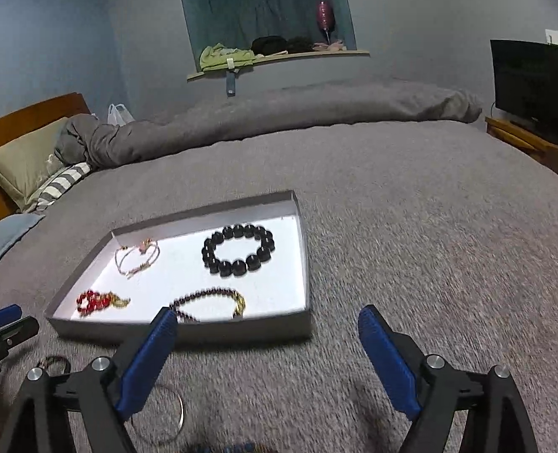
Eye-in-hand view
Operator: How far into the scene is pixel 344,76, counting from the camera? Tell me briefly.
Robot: 1.96 m from the camera.
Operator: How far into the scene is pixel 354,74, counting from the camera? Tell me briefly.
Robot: 1.94 m from the camera.
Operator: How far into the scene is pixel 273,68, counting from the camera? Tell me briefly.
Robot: 1.94 m from the camera.
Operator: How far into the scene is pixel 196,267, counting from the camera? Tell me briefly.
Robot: 0.28 m from the camera.
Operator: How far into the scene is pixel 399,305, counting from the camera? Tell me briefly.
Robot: 0.18 m from the camera.
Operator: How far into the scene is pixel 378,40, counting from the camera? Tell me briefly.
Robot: 1.73 m from the camera.
